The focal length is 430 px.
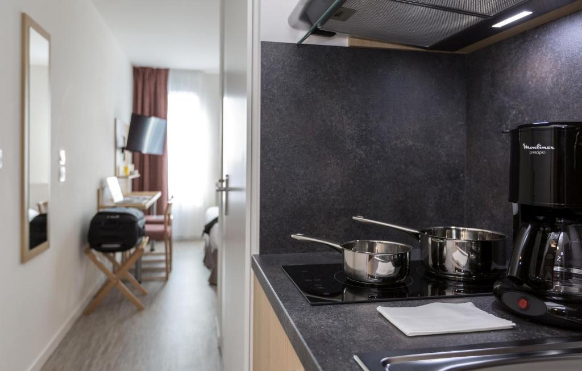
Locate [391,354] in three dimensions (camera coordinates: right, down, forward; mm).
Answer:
(153, 257, 648)

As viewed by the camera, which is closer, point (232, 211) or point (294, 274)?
point (294, 274)

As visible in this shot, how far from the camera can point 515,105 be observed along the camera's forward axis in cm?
125

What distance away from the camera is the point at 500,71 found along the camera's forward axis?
4.30 ft

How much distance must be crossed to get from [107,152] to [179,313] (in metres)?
2.23

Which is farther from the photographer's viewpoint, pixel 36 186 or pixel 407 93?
pixel 36 186

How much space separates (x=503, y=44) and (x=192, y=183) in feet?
21.8

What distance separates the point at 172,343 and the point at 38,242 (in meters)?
1.13

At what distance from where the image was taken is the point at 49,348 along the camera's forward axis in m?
2.81

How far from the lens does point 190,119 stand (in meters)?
7.43

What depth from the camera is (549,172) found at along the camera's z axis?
83cm

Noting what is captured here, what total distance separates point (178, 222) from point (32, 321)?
192 inches

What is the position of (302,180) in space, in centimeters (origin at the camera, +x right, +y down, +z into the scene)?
(4, -1, 138)

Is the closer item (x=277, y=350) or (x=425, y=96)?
(x=277, y=350)

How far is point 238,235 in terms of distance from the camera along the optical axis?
1653 mm

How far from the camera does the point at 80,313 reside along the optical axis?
141 inches

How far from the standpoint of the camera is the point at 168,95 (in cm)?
733

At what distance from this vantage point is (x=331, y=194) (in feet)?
4.60

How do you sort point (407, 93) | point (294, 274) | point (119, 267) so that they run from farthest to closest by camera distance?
point (119, 267), point (407, 93), point (294, 274)

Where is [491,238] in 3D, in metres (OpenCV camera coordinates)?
(0.57, 0.15, 1.20)

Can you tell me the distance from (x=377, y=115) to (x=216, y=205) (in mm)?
6205

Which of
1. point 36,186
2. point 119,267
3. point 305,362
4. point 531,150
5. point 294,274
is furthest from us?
point 119,267

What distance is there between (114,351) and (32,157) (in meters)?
1.38
